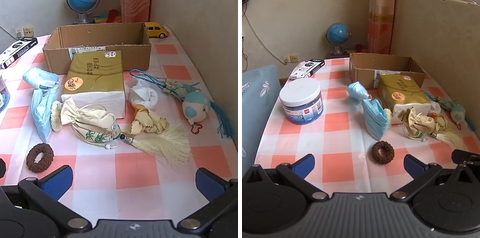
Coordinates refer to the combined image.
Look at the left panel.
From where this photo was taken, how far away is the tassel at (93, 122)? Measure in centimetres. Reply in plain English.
The z-distance from the camera to the tassel at (93, 122) is 24.1 cm.

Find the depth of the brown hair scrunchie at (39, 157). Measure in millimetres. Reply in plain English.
The range from the camera to the brown hair scrunchie at (39, 157) is 267 mm.

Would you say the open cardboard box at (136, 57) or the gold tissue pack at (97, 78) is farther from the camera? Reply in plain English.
Looking at the open cardboard box at (136, 57) and the gold tissue pack at (97, 78), the one further back is the open cardboard box.

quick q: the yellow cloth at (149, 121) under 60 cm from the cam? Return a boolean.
True

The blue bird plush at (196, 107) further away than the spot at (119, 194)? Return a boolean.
True

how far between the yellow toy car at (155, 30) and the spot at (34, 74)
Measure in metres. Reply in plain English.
The distance of the yellow toy car at (155, 30) from the spot at (34, 74) is about 0.377 m.

